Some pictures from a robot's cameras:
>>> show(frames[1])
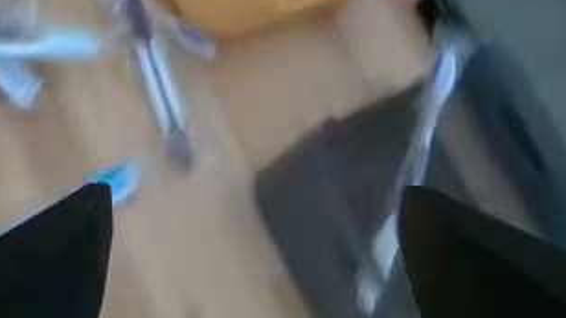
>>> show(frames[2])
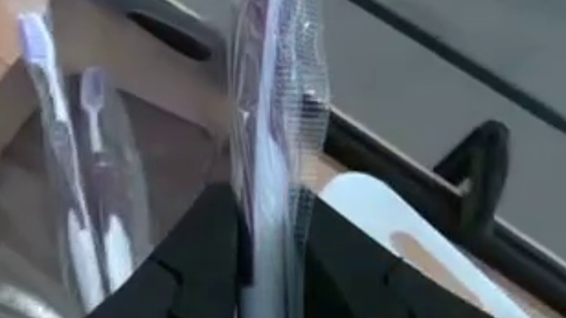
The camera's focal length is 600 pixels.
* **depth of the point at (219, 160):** 39 centimetres
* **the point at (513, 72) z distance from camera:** 207 centimetres
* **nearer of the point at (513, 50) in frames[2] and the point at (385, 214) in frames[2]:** the point at (385, 214) in frames[2]
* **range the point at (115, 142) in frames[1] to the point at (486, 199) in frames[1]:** 29 centimetres
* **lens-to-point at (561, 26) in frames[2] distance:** 233 centimetres
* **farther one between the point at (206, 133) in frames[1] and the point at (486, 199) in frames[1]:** the point at (486, 199) in frames[1]
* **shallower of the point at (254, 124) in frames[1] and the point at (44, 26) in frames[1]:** the point at (44, 26) in frames[1]
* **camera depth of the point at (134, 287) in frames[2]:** 7 centimetres
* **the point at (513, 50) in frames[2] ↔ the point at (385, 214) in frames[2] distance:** 200 centimetres
